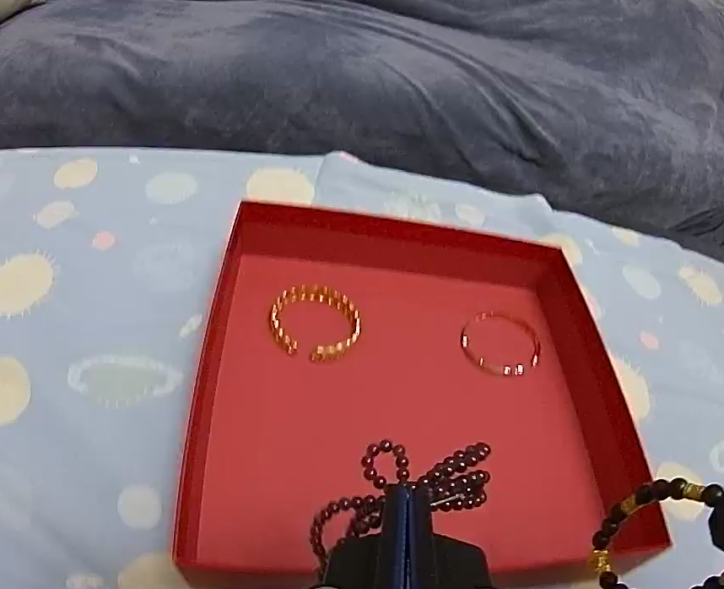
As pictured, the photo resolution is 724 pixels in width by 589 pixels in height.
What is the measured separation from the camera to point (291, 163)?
477mm

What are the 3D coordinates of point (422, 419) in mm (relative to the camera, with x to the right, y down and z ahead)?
(36, 74, 302)

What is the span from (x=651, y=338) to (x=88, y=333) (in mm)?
437

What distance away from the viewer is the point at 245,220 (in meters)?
0.35

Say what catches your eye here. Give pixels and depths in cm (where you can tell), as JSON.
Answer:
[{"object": "dark garnet bead strand", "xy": [439, 476]}, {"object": "thin rose bangle", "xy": [500, 343]}, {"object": "gold cuff", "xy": [316, 324], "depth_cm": 34.0}, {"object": "red tray", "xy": [213, 356]}]

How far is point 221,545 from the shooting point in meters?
0.23

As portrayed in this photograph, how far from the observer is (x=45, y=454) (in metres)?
0.24

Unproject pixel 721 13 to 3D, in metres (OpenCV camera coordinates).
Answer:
(0.990, -0.857, 1.067)

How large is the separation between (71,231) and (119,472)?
21.5 centimetres

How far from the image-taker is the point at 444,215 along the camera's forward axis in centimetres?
46.2

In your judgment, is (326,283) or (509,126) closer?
(326,283)

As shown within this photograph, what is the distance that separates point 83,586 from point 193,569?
2.98 inches

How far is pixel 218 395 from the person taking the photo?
288 millimetres

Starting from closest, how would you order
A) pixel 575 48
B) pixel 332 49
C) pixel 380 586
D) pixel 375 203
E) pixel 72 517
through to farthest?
pixel 380 586
pixel 72 517
pixel 375 203
pixel 332 49
pixel 575 48

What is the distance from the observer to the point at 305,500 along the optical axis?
25.2cm

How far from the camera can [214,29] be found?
856 mm

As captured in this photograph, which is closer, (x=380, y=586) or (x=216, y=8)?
(x=380, y=586)

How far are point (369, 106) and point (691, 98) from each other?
0.87 m
